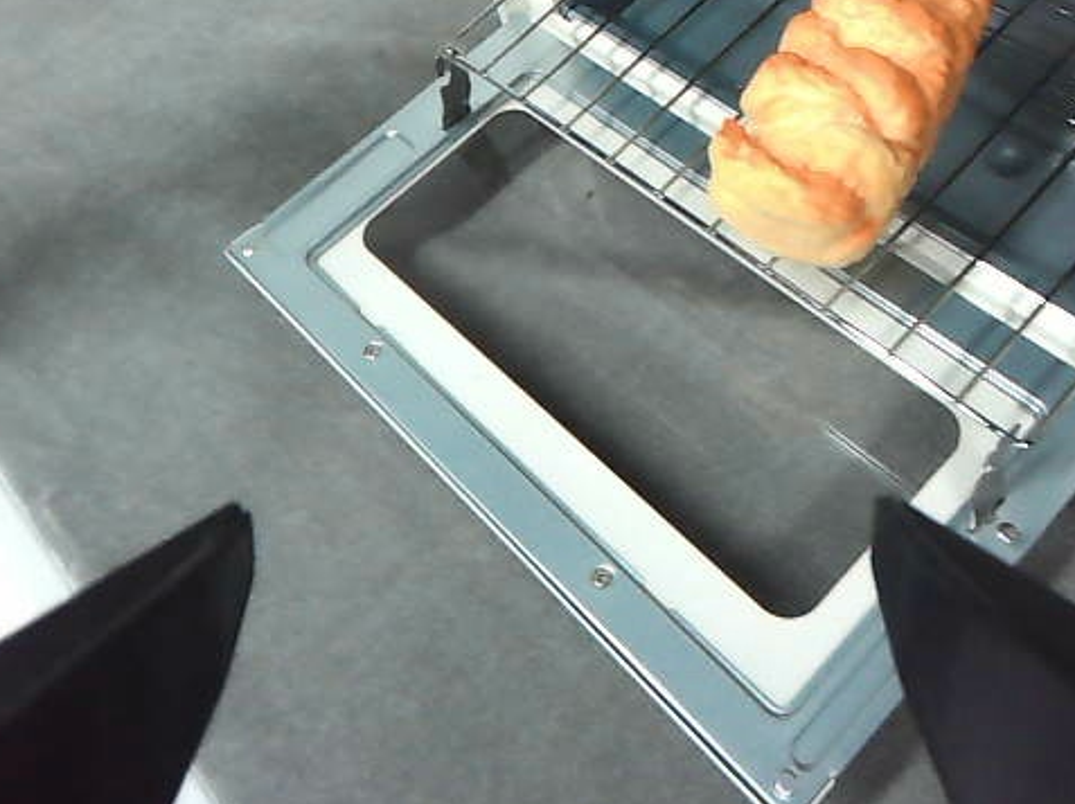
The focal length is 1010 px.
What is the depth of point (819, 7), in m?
0.317
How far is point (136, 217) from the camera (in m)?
0.489
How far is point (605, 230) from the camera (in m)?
0.436
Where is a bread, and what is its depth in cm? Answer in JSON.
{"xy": [848, 106], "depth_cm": 29.0}
